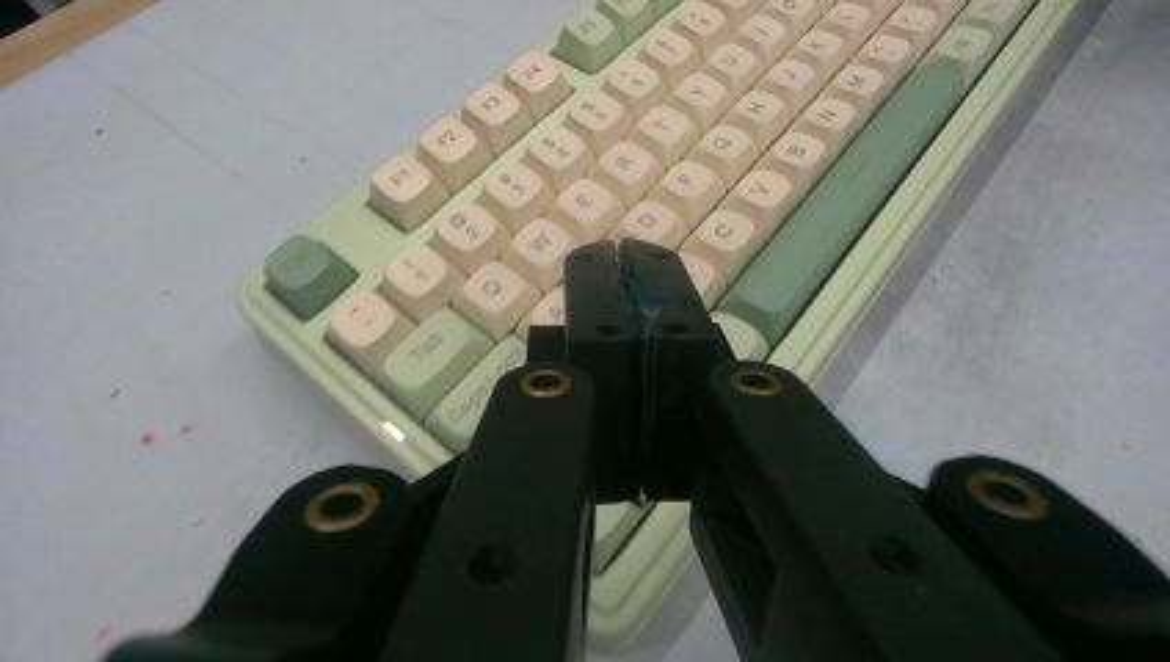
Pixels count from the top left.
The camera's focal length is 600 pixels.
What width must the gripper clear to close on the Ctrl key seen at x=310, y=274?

1.9 cm

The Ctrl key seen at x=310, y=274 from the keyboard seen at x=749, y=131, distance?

13.5 cm

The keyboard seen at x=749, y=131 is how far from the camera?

18.4 cm

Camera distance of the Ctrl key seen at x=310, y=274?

15.9 cm

